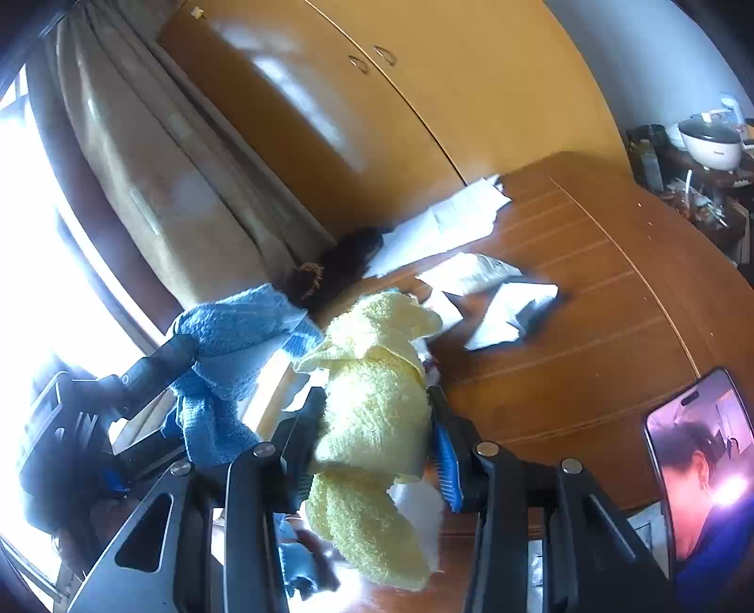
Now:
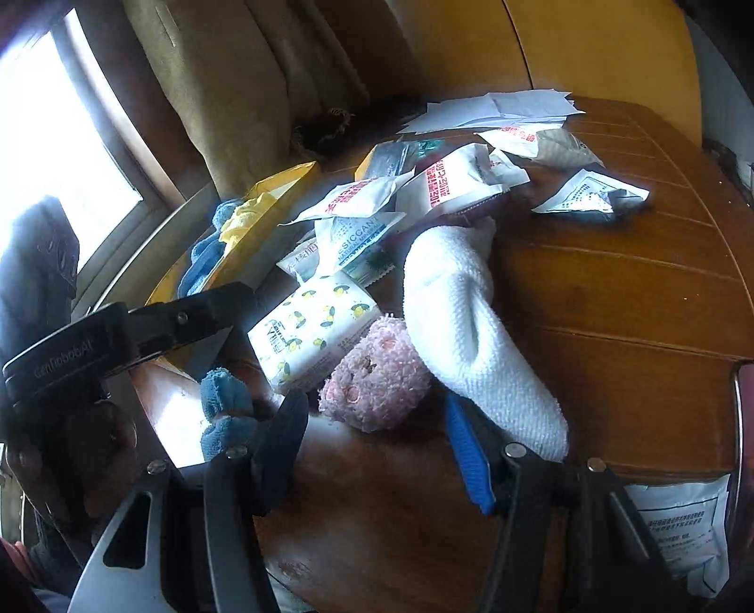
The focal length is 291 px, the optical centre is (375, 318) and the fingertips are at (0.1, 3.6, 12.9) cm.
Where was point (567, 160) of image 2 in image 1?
[487, 284]
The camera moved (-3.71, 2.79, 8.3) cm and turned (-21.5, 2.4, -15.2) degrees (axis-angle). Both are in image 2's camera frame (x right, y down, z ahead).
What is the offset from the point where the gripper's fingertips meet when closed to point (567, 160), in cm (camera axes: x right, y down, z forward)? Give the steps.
Match in image 1: (487, 284)
Lens distortion: too large to triangulate
Estimated depth ≈ 17.7 cm
Right of the camera ≈ 16.2 cm
Down from the camera ≈ -13.3 cm
From the fingertips = (right, down, depth) - fingertips = (16.2, -13.3, 17.7) - (0.1, 3.6, 12.9) = (16.1, -16.9, 4.8) cm
Would closing now pinch that exact spot? no
